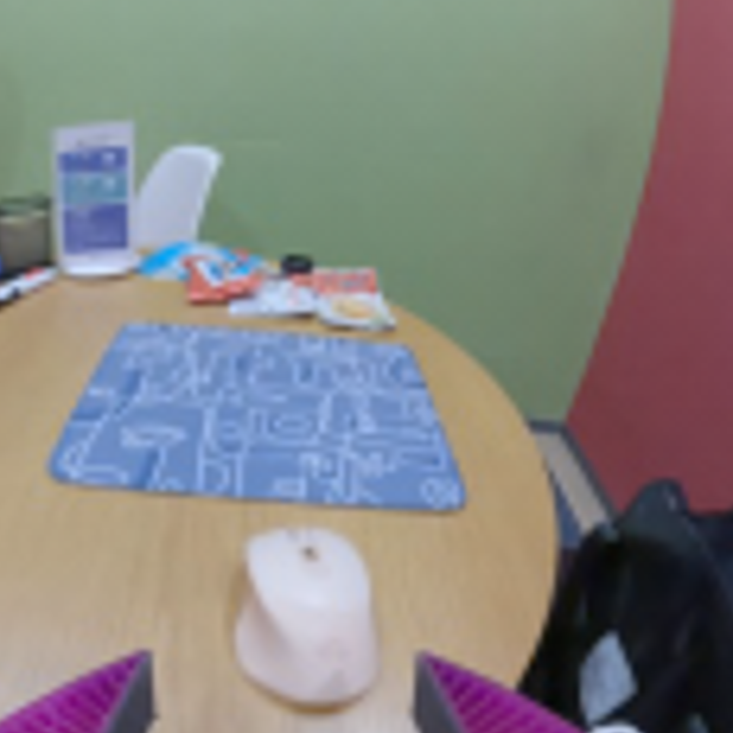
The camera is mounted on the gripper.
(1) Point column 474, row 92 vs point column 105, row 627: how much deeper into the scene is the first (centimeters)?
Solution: 110.4 centimetres
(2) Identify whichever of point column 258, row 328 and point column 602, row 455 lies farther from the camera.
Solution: point column 602, row 455
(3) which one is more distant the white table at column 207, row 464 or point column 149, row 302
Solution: I can't spot any white table.
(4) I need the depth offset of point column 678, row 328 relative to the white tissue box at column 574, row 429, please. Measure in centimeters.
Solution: No white tissue box in view, so I can't say.
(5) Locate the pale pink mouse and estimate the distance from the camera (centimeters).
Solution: column 309, row 615, 23.9 centimetres
